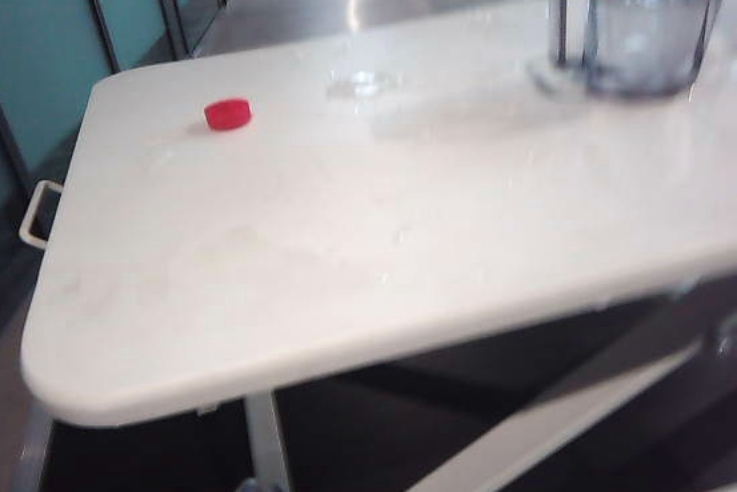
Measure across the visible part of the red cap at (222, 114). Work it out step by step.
True span ≈ 3.2 cm
Endpoints: (206, 118), (250, 110)
Span in pixels = √((250 - 206)² + (118 - 110)²) = 45 px
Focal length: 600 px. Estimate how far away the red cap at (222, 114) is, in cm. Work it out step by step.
Depth = focal length × true span / span in pixels = 600 × 3.2 / 45 = 42.7 cm
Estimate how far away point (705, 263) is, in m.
0.255
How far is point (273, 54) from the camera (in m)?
0.585
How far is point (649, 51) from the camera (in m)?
0.368
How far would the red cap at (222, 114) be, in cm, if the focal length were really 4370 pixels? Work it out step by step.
Depth = focal length × true span / span in pixels = 4370 × 3.2 / 45 = 310.8 cm
